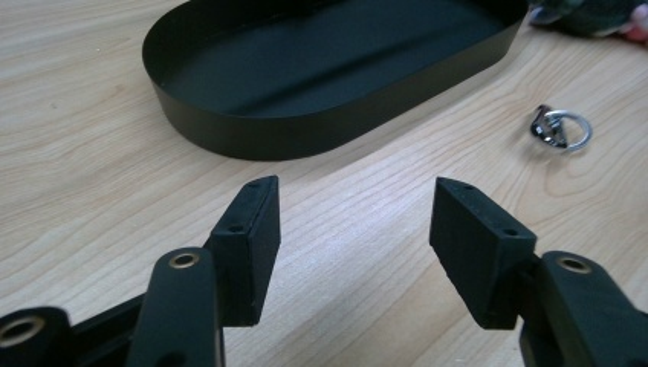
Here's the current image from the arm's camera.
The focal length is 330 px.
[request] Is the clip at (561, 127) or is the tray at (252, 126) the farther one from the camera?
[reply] The clip
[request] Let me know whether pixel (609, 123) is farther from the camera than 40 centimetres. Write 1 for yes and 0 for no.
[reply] 0
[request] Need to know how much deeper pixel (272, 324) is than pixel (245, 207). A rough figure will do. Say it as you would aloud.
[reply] Five centimetres
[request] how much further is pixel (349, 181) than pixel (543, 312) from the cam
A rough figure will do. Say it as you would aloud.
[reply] Eleven centimetres
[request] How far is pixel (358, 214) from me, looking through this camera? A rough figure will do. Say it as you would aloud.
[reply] Sixteen centimetres
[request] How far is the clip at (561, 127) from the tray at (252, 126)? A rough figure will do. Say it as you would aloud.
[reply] Eighteen centimetres
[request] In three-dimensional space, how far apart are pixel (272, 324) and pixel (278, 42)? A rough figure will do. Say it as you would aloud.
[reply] Twenty-one centimetres
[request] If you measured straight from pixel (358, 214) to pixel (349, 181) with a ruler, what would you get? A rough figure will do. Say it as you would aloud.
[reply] Two centimetres
